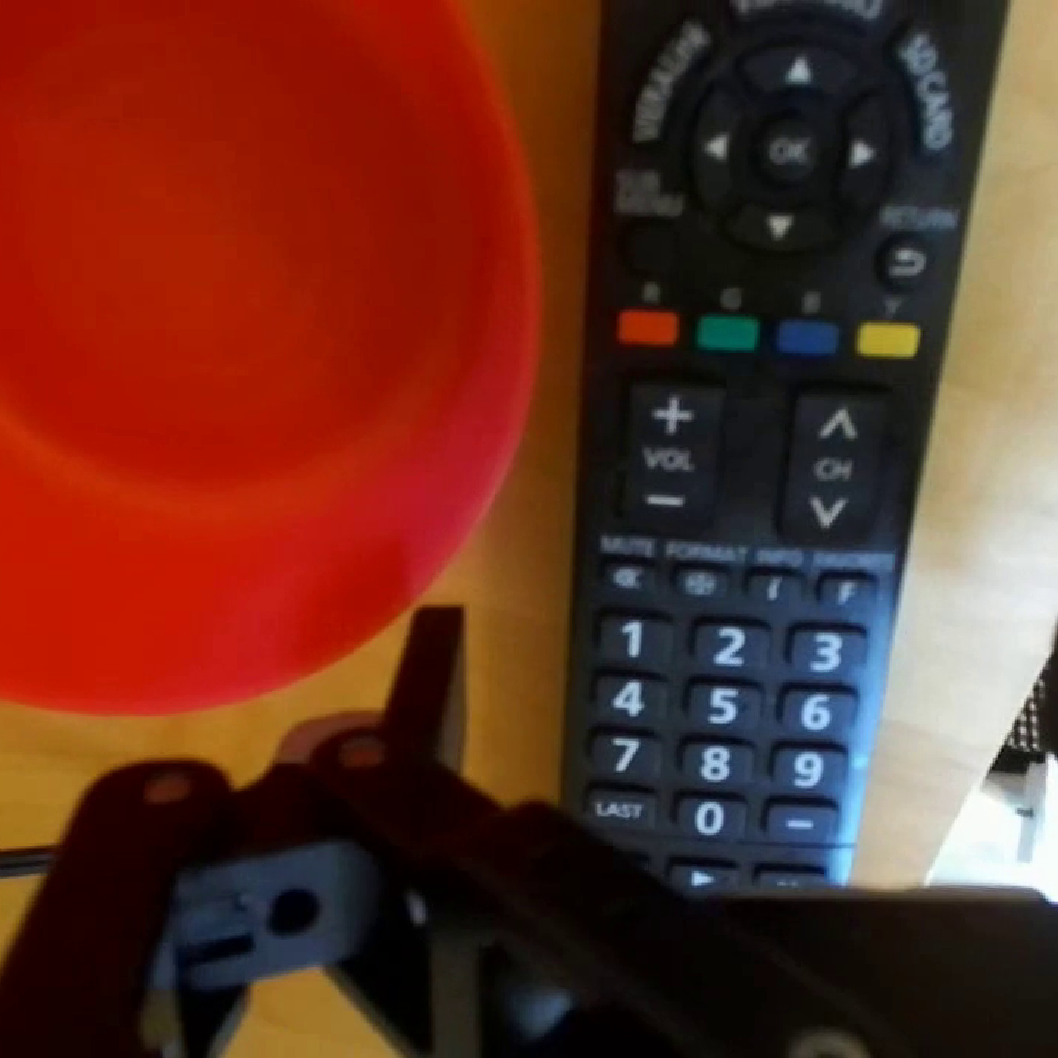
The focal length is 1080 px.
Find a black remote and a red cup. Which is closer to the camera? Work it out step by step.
Black remote: at (761, 366), depth ≈ 14.7 cm
Red cup: at (188, 325), depth ≈ 17.3 cm
Depths: 14.7 < 17.3
Answer: black remote
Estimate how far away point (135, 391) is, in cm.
17.8
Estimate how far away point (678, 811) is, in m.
0.174
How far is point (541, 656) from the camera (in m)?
0.191
